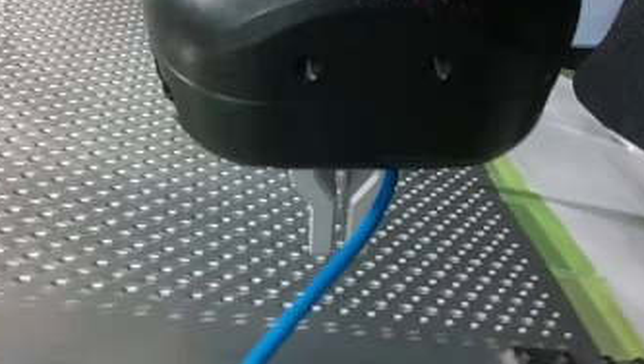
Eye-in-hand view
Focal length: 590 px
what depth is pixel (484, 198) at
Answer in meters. 0.579m
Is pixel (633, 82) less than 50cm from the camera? no
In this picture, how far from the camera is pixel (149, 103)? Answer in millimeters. 538mm
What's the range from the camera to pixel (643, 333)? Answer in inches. 18.7in
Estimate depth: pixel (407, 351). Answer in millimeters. 380mm
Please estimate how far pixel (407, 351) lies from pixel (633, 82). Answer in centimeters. 72.8cm
